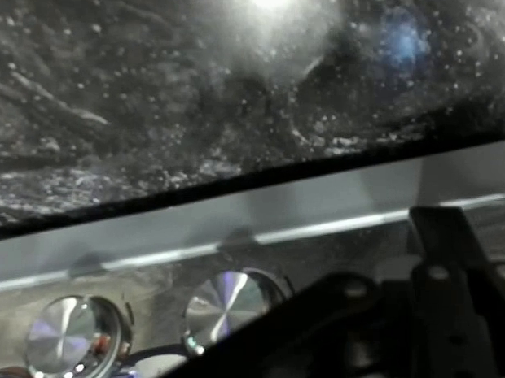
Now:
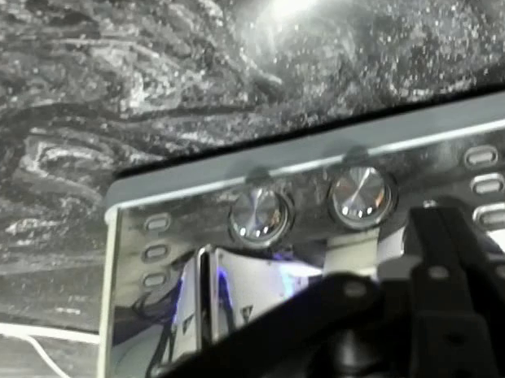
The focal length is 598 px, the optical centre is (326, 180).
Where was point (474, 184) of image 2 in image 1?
hidden
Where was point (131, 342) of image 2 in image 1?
out of view
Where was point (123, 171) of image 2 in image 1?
out of view
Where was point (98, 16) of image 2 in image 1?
out of view
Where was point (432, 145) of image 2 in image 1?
[362, 229]
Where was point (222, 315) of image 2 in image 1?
out of view
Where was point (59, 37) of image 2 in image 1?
out of view
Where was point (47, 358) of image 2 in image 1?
out of view
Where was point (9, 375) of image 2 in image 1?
out of view
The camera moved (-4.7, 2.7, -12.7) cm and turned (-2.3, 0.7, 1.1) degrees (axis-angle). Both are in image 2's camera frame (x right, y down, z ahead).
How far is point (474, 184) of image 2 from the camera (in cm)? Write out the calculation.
Same point in image 1: hidden, so can't triangulate
Depth by eye: about 30.1 cm
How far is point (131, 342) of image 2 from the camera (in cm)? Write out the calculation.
Same point in image 1: out of view, so can't triangulate
Depth by eye: about 31.4 cm
